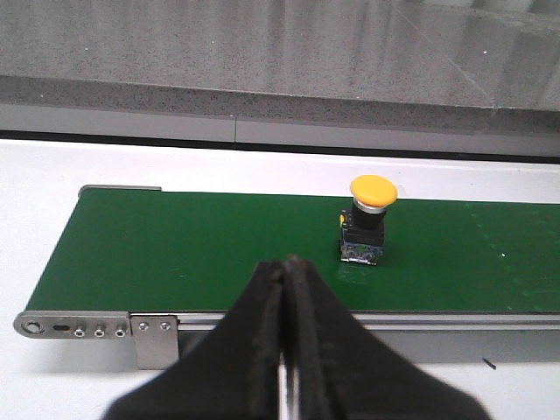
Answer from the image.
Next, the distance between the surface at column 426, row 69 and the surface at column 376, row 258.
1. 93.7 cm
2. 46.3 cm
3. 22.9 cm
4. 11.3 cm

2

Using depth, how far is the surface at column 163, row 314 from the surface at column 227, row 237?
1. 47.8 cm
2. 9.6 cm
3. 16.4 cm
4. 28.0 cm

2

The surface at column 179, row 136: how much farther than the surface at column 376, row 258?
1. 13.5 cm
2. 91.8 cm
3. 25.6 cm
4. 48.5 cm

3

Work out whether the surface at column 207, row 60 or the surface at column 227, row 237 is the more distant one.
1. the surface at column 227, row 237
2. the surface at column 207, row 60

2

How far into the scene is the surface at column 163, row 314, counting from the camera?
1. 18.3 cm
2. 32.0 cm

2

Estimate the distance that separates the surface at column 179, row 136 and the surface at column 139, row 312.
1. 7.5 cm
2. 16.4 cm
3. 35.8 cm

3

